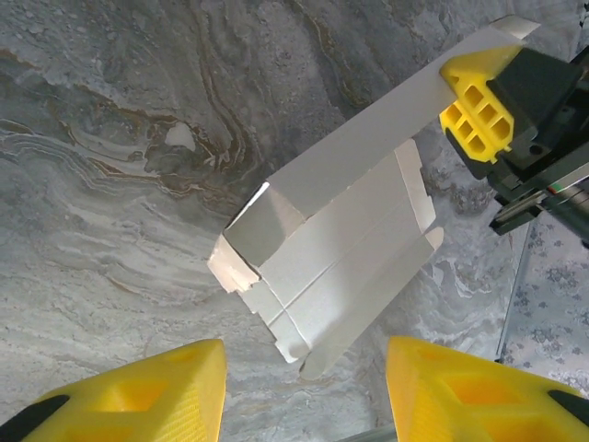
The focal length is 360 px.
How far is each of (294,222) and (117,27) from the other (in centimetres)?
17.2

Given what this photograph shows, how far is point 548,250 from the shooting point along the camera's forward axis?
0.66 meters

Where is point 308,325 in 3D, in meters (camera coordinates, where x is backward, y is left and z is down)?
(-0.355, -0.010, 0.102)

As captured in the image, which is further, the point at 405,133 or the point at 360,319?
the point at 360,319

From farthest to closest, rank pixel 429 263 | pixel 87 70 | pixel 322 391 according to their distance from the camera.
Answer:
pixel 429 263 → pixel 322 391 → pixel 87 70

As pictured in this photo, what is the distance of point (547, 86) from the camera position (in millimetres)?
187

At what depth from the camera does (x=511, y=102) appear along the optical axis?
0.596 feet

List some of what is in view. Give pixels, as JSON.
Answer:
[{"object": "box", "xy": [340, 230]}]

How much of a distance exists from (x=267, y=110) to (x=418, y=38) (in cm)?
19.8

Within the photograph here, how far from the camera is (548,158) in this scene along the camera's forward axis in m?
0.18

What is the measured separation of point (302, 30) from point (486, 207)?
0.36 metres

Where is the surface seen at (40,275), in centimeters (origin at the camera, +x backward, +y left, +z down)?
(-22.1, 16.1, 3.4)

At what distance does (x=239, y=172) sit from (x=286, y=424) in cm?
25.8

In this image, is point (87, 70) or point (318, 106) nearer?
point (87, 70)

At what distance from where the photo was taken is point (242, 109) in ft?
0.91

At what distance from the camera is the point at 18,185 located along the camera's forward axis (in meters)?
0.21

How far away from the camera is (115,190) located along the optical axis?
0.24 m

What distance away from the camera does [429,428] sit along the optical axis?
0.06 m
